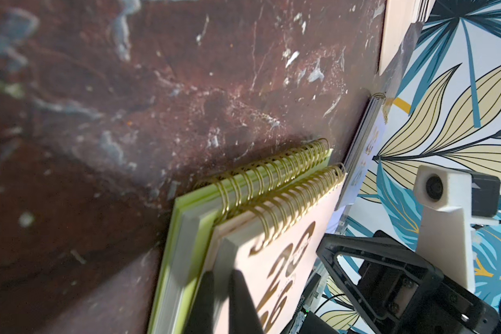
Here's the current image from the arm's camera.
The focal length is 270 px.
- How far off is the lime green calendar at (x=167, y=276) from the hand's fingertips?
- About 2.1 cm.
